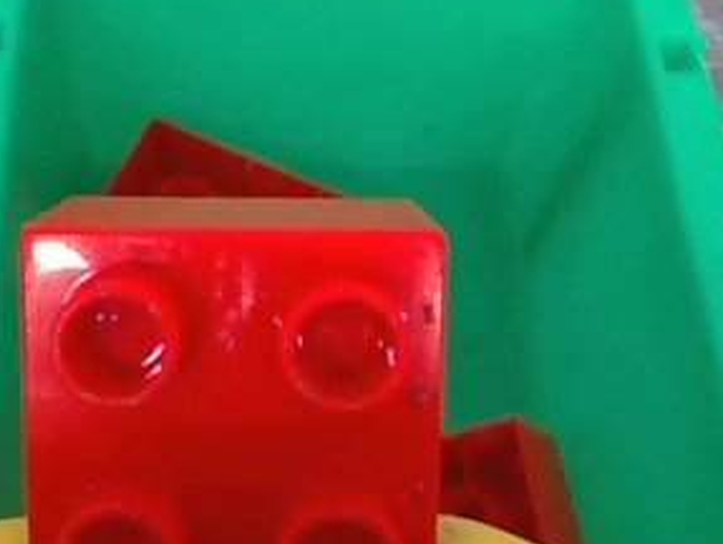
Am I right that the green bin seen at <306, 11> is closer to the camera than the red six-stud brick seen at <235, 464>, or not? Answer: No.
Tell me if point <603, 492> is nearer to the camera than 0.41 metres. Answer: Yes.
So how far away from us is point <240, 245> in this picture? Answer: 0.070 metres.
